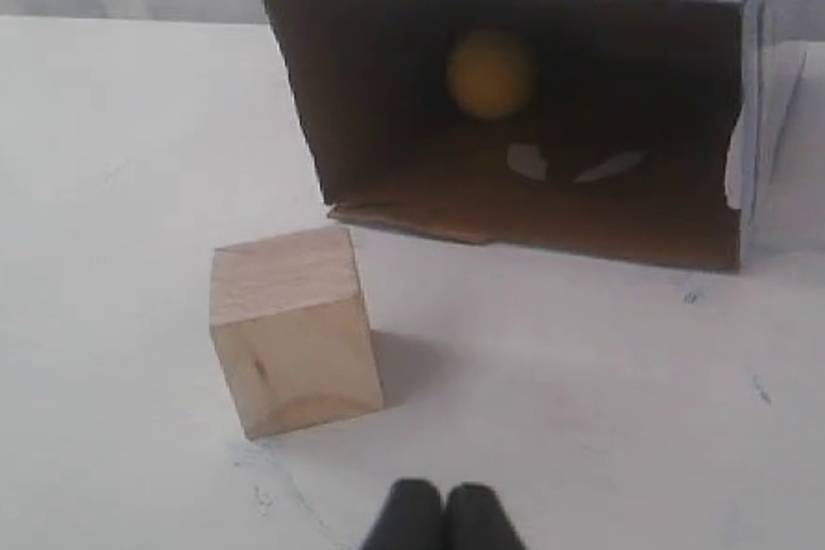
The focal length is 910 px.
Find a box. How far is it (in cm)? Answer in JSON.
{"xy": [657, 13], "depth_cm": 38.4}
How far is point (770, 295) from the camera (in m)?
0.420
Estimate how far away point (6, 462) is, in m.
0.403
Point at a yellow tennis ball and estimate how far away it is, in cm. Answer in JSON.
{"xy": [492, 69], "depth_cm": 58.2}
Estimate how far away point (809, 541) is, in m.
0.312
